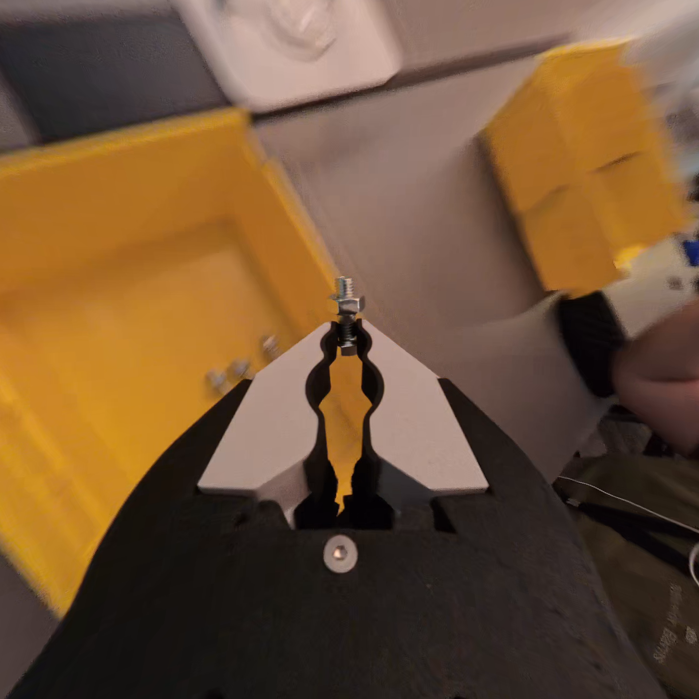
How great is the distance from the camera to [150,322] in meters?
0.250

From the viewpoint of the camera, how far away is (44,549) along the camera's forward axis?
146 mm

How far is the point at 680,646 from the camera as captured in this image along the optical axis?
0.796 feet

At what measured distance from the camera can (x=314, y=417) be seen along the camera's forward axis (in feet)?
0.267

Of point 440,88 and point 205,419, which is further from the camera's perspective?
point 440,88

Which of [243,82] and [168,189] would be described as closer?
[168,189]

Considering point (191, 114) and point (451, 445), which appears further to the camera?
point (191, 114)

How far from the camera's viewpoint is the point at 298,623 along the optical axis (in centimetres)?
4.3

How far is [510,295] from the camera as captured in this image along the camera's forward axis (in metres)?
0.430

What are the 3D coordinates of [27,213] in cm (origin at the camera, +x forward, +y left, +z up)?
(16.8, 18.5, 7.8)

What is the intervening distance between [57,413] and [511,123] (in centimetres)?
58.0

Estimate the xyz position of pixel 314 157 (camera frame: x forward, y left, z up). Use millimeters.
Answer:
(324, 39, 212)

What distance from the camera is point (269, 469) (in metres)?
0.068

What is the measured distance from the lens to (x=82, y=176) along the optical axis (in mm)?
168

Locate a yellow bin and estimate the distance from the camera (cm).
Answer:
(113,264), 24.4 cm

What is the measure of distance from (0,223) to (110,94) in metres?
0.174

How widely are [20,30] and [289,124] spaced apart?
21.3 centimetres

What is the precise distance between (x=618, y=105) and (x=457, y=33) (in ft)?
0.863
